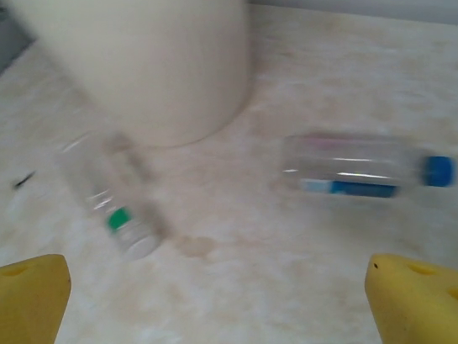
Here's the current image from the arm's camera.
[request] in gripper frame, up/down to the bin at pixel (156, 33)? Use a full sentence.
[reply] In the wrist camera image, the vertical offset of the bin at pixel (156, 33) from the gripper's pointing line is 4 cm up.
[request] The blue-capped bottle at pixel (366, 170) — how far ahead of the fingertips along the approach axis? Use a full sentence.
[reply] The approach depth from the fingertips to the blue-capped bottle at pixel (366, 170) is about 25 cm.
[request] tcp to the green-capped bottle at pixel (110, 197) along the approach axis, how far
Use a full sentence.
[reply] To be level with the green-capped bottle at pixel (110, 197), the gripper must still advance 23 cm.
[request] Looking at the image, does the bin at pixel (156, 33) sit to the right of the end effector?
[reply] No
[request] Left or right: where is the green-capped bottle at pixel (110, 197) relative to the jaws? Use a full sentence.
[reply] For alignment with the green-capped bottle at pixel (110, 197), the direction of travel is left.
[request] Relative to the gripper, how far over to the left or right is the blue-capped bottle at pixel (366, 170)? Use a full sentence.
[reply] Compared with the fingertips, the blue-capped bottle at pixel (366, 170) sits off to the side by 17 cm to the right.
[request] How much more forward travel do the fingers need to be level with the bin at pixel (156, 33)? Use a full sentence.
[reply] The fingertips would come level with the bin at pixel (156, 33) after a forward move of 24 cm.
